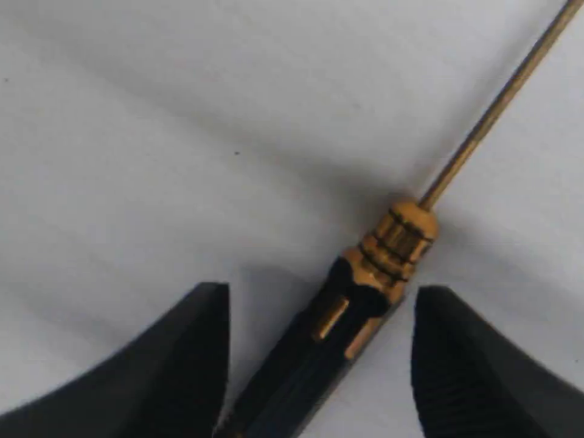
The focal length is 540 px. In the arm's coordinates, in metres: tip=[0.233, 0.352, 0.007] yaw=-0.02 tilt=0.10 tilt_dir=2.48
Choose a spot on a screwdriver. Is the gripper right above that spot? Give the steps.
Screwdriver: at (389, 249)
Where the gripper would land: (322, 313)
Offset right in the picture ≈ 0.015 m
Offset up in the picture ≈ 0.015 m
Picture right, in the arm's axes = (cos(yaw), sin(yaw)) = (cos(-0.02), sin(-0.02)) = (1.000, -0.020)
Picture up, in the arm's axes = (-sin(yaw), cos(yaw)) = (0.020, 1.000)
Move = offset right · picture right + offset up · picture up = 0.015 · (1.000, -0.020) + 0.015 · (0.020, 1.000) = (0.015, 0.015) m
Goal = tip + move = (0.233, 0.352) + (0.015, 0.015) = (0.248, 0.367) m
Distance to move = √(0.015² + 0.015²) = 0.021 m
Lined up (within 0.02 m)? 0.021 ≥ 0.02, so no
